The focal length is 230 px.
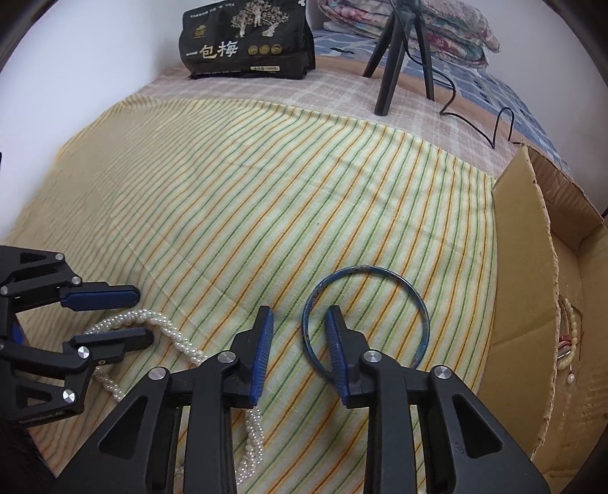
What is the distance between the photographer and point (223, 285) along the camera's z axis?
4.97 inches

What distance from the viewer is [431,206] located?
0.492 ft

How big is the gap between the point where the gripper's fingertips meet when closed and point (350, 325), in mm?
29

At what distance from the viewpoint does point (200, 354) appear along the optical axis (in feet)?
0.345

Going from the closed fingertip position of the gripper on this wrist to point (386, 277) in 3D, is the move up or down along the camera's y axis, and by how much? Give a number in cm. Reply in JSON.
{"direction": "up", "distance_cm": 2.2}

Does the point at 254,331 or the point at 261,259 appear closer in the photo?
the point at 254,331

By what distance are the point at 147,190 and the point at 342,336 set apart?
18.9cm

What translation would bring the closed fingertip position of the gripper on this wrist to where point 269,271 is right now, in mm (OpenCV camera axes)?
(-18, -26, 1)

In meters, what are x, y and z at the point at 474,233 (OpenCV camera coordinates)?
(0.129, -0.014, 0.137)

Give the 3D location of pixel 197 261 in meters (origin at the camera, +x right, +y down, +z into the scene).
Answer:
(-0.062, 0.005, 0.134)

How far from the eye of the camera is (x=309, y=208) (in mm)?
150

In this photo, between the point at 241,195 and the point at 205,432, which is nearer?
the point at 205,432

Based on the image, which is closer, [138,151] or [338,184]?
[338,184]

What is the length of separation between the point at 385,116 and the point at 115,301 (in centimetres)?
30.4

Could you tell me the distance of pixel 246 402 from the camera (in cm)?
6.4

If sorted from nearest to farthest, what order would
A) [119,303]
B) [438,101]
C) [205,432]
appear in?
[205,432]
[119,303]
[438,101]

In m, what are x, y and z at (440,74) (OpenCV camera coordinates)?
(0.381, -0.481, 0.404)

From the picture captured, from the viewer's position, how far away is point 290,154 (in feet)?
0.577

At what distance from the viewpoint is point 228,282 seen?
127mm

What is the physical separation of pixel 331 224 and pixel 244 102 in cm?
19.5

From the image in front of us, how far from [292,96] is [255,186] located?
0.157m

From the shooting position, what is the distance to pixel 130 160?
190 millimetres

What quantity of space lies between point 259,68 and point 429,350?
15.37 inches

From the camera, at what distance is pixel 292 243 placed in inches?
5.43

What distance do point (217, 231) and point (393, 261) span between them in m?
0.111

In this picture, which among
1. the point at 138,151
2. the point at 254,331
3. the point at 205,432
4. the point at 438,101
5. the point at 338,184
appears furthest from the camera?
the point at 438,101

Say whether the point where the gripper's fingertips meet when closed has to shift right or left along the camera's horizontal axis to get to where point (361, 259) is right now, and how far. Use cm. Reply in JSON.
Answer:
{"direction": "right", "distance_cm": 3.5}
